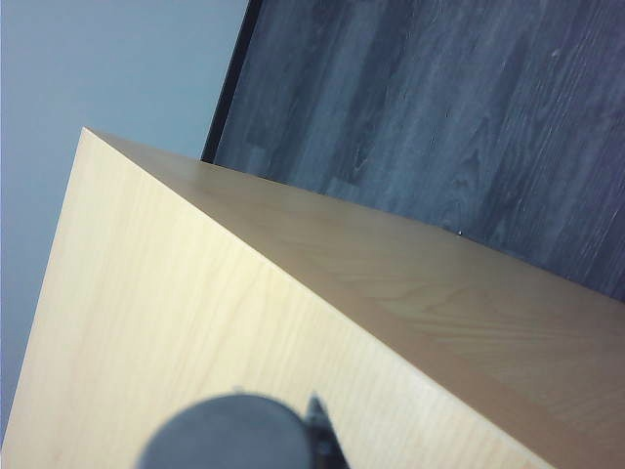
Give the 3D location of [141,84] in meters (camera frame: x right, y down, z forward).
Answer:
(-0.617, -0.518, 1.556)

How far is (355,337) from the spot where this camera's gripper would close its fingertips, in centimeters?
7.7

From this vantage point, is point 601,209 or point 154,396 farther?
point 601,209

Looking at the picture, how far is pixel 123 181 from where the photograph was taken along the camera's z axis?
1.244 ft

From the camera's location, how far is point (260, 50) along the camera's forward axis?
174.1cm

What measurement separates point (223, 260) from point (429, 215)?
0.897 metres

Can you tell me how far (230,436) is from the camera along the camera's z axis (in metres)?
0.082

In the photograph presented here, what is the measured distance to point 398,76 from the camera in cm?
121.6

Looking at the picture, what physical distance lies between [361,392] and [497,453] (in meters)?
0.051

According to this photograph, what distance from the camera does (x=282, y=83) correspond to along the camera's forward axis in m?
1.606

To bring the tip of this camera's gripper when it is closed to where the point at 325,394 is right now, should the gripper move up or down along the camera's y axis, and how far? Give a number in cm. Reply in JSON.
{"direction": "down", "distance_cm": 2.7}

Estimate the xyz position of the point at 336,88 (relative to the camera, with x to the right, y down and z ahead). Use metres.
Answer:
(0.057, -0.453, 1.392)

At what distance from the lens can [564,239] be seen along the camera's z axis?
2.838ft

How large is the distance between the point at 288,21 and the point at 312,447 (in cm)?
175.9

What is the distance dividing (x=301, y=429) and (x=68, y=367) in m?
0.406

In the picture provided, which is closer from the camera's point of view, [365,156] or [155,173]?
[155,173]

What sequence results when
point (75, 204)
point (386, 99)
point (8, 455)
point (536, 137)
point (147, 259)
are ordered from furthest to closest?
point (386, 99)
point (536, 137)
point (8, 455)
point (75, 204)
point (147, 259)

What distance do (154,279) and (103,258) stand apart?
11.0 cm

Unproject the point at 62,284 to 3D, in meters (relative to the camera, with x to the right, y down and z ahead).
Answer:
(-0.264, 0.054, 0.462)

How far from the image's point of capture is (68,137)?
57.49 inches

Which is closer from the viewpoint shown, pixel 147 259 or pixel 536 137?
pixel 147 259

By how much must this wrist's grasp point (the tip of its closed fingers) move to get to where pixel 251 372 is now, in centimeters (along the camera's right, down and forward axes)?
(-2.3, 2.9, 11.6)

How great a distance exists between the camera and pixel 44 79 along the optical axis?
136.8cm

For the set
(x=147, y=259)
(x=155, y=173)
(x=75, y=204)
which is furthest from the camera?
(x=75, y=204)

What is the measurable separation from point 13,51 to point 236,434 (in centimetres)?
160.0

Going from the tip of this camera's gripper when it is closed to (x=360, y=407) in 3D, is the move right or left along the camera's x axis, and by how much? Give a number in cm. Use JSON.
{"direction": "right", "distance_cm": 2.4}

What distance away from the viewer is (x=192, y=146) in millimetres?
1747
